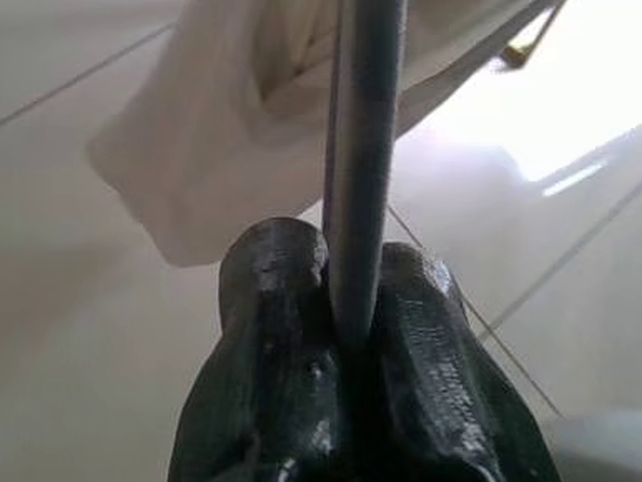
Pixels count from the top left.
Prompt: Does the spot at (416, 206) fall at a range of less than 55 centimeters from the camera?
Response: Nope.

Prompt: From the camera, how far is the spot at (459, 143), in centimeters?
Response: 97.4 centimeters.

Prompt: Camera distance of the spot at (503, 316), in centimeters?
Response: Looks like 92.1 centimeters.

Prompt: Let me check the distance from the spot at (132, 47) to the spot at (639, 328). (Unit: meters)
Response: Close to 0.793 meters.

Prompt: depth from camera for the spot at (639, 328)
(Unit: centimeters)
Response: It's about 96.8 centimeters away.

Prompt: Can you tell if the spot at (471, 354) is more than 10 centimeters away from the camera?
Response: Nope.

